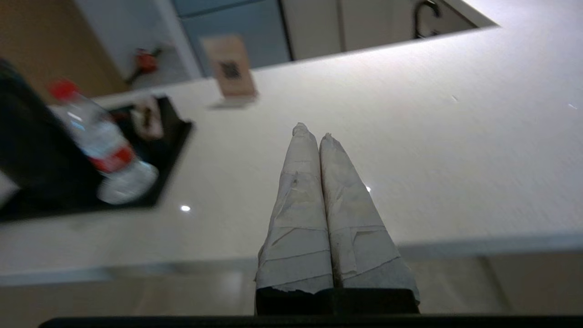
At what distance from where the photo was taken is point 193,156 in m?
0.60

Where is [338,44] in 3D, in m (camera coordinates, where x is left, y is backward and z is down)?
(-0.306, -1.953, -0.801)

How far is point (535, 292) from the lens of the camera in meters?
0.84

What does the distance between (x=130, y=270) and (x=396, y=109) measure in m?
0.54

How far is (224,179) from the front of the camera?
531 millimetres

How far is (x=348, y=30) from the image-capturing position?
74.00 inches

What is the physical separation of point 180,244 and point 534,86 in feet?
2.25

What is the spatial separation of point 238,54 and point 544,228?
0.62 m

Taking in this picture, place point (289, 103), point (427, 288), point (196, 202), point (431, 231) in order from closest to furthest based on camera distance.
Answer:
point (431, 231), point (196, 202), point (289, 103), point (427, 288)

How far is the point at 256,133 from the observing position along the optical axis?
61.5cm

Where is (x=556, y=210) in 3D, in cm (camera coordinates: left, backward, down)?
(-33.3, -36.6, 5.8)

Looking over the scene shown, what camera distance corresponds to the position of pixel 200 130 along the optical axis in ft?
2.19

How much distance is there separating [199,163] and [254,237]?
22.6cm

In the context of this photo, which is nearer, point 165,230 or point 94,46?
point 165,230

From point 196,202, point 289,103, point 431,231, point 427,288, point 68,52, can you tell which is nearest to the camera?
point 431,231

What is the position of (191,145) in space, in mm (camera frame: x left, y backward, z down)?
(216, -629, -41)

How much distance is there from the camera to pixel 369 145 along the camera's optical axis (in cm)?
51.6

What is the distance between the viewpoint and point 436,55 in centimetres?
69.6

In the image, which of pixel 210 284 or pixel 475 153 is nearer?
pixel 475 153

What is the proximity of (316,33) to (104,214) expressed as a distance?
174.0cm

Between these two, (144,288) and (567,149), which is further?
(144,288)

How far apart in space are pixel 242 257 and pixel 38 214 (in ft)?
1.41

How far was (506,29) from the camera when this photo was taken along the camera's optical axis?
0.72 meters
